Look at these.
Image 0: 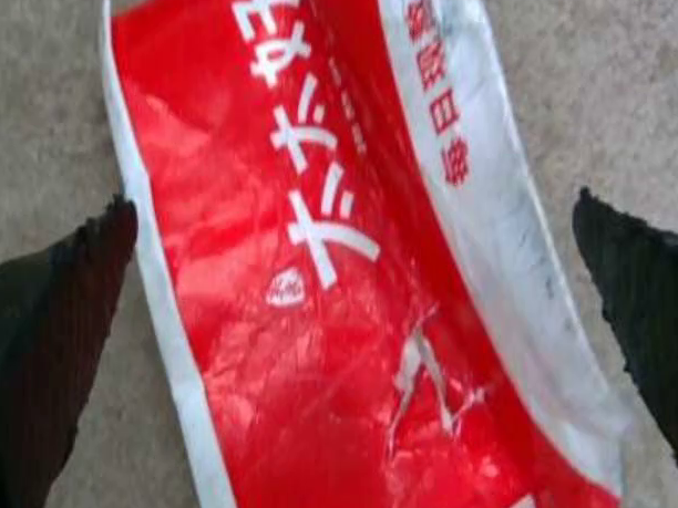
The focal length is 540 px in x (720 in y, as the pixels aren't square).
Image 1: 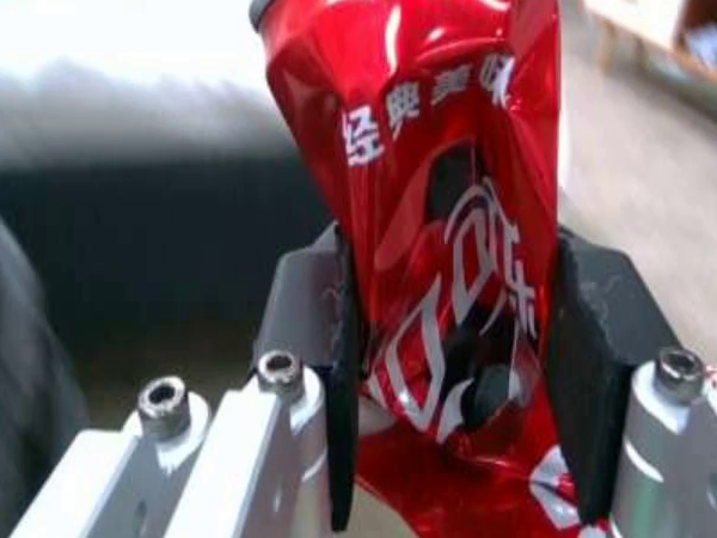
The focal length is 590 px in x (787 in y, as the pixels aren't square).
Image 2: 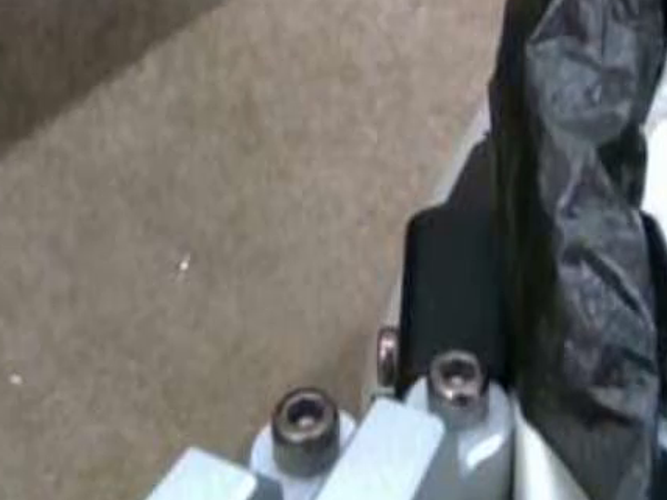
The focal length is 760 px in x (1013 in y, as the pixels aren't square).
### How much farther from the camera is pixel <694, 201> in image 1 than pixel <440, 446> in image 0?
1.401 metres

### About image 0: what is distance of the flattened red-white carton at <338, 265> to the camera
0.134 metres

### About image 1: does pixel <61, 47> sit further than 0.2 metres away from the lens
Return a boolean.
true

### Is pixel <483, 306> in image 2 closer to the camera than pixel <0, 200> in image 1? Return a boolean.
true

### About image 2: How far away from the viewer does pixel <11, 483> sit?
0.396 metres

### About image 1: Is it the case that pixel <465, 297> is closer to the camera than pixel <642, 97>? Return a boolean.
true

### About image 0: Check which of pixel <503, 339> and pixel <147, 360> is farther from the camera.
pixel <147, 360>

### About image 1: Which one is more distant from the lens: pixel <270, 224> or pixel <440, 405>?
pixel <270, 224>

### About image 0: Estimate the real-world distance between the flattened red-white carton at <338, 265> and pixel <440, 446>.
0.040 metres

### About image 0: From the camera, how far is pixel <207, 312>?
0.127 metres

